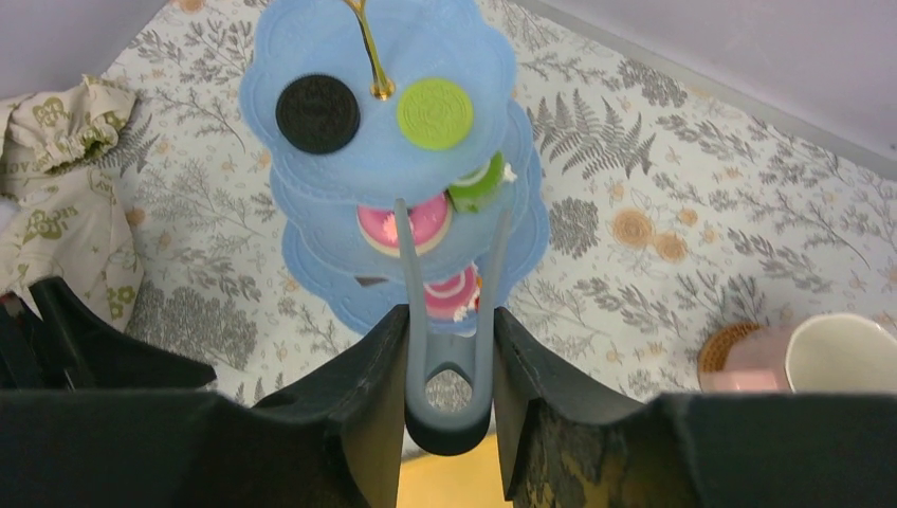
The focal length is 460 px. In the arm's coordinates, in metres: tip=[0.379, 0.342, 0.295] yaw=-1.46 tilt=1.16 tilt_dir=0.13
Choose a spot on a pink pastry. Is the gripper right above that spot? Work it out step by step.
Pink pastry: at (427, 240)
Going straight down, the gripper lands at: (465, 366)
Gap right in the picture ≈ -0.023 m
Gap up in the picture ≈ 0.079 m
Picture right, in the arm's axes = (cos(yaw), sin(yaw)) = (cos(-1.46), sin(-1.46)) = (0.111, -0.994)
Picture up, in the arm's axes = (-sin(yaw), cos(yaw)) = (0.994, 0.111)
Move = gap right × picture right + gap up × picture up = -0.023 × (0.111, -0.994) + 0.079 × (0.994, 0.111) = (0.076, 0.032) m
Goal = tip + move = (0.379, 0.342) + (0.076, 0.032) = (0.455, 0.374) m
Length of the move = √(0.076² + 0.032²) = 0.082 m
Lined up (within 0.02 m)? 0.082 ≥ 0.02, so no
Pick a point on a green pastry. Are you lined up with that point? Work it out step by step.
Green pastry: at (475, 191)
Going straight down, the gripper lands at: (465, 366)
Gap right in the picture ≈ 0.011 m
Gap up in the picture ≈ 0.113 m
Picture right, in the arm's axes = (cos(yaw), sin(yaw)) = (cos(-1.46), sin(-1.46)) = (0.111, -0.994)
Picture up, in the arm's axes = (-sin(yaw), cos(yaw)) = (0.994, 0.111)
Move = gap right × picture right + gap up × picture up = 0.011 × (0.111, -0.994) + 0.113 × (0.994, 0.111) = (0.114, 0.002) m
Goal = tip + move = (0.379, 0.342) + (0.114, 0.002) = (0.493, 0.344) m
Length of the move = √(0.114² + 0.002²) = 0.114 m
Lined up (within 0.02 m)? 0.114 ≥ 0.02, so no
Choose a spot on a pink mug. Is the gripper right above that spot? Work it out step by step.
Pink mug: at (833, 354)
Going straight down, the gripper lands at: (465, 366)
Gap right in the picture ≈ 0.257 m
Gap up in the picture ≈ 0.001 m
Picture right, in the arm's axes = (cos(yaw), sin(yaw)) = (cos(-1.46), sin(-1.46)) = (0.111, -0.994)
Picture up, in the arm's axes = (-sin(yaw), cos(yaw)) = (0.994, 0.111)
Move = gap right × picture right + gap up × picture up = 0.257 × (0.111, -0.994) + 0.001 × (0.994, 0.111) = (0.030, -0.255) m
Goal = tip + move = (0.379, 0.342) + (0.030, -0.255) = (0.409, 0.087) m
Length of the move = √(0.030² + (-0.255)²) = 0.257 m
Lined up (within 0.02 m)? 0.257 ≥ 0.02, so no
